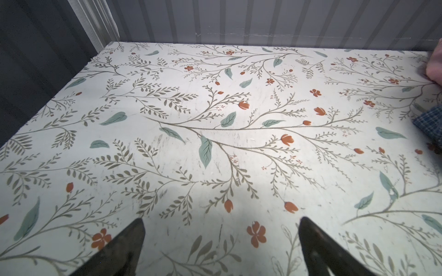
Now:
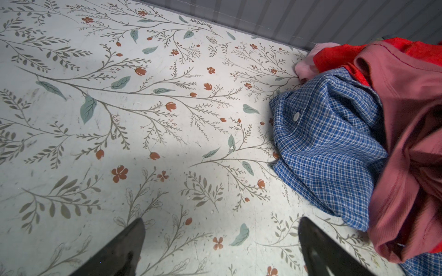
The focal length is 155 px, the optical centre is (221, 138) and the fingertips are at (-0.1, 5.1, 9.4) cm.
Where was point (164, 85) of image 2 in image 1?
[271, 116]
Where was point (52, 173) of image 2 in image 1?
[186, 231]
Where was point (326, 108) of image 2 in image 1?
out of view
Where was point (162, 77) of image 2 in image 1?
[266, 108]
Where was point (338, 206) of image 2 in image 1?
out of view
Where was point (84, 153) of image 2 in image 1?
[212, 204]
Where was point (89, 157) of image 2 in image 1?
[219, 210]
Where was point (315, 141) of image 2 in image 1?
out of view
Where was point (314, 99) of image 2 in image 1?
out of view
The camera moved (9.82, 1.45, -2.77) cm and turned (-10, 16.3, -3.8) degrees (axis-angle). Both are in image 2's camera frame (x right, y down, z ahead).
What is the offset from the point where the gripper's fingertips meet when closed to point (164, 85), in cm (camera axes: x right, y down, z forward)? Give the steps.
In image 1: (271, 116)
Lens distortion: small
Corrected for the turn = (271, 116) rotated by (10, -16.3, 3.8) degrees = (228, 91)
Parallax in x = 228 - 164 = 64 px
Pixels from centre = 228 - 221 = 7 px
Depth = (focal length * move right - pixels from centre * move ahead) / parallax = (155 * 9.82 - 7 * (-2.77)) / 64 = (1522.1 - (-19.39)) / 64 = 1541.49 / 64 = 24.1 cm
Right of the camera ~ -8.8 cm
Down from the camera ~ -7.7 cm
From the fingertips = (right, down, depth) - fingertips = (-8.8, -7.7, 24.1) - (-0.1, 5.1, 9.4) = (-8.7, -12.8, 14.7) cm
Between the fingers? no
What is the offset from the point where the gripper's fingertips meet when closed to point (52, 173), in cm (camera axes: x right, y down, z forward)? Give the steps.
In image 1: (186, 231)
Lens distortion: small
Corrected for the turn = (186, 231) rotated by (10, -16.3, 3.8) degrees = (135, 201)
Parallax in x = 135 - 52 = 83 px
Pixels from centre = 135 - 221 = -86 px
Depth = (focal length * move right - pixels from centre * move ahead) / parallax = (155 * 9.82 - (-86) * (-2.77)) / 83 = (1522.1 - 238.22) / 83 = 1283.88 / 83 = 15.5 cm
Right of the camera ~ -16.9 cm
Down from the camera ~ 3.3 cm
From the fingertips = (right, down, depth) - fingertips = (-16.9, 3.3, 15.5) - (-0.1, 5.1, 9.4) = (-16.8, -1.8, 6.1) cm
Between the fingers? no
